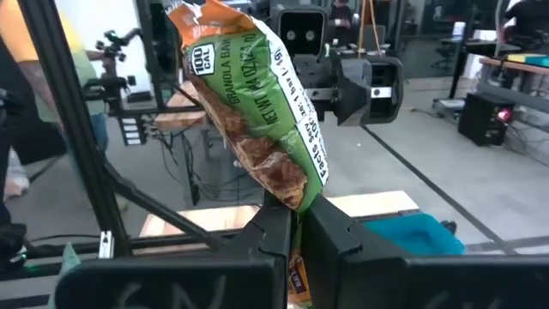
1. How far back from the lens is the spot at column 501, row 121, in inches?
114.5 inches.
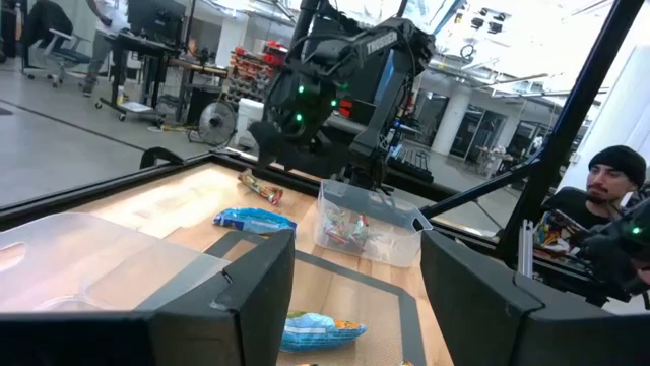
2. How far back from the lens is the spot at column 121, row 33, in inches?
136.4 inches.
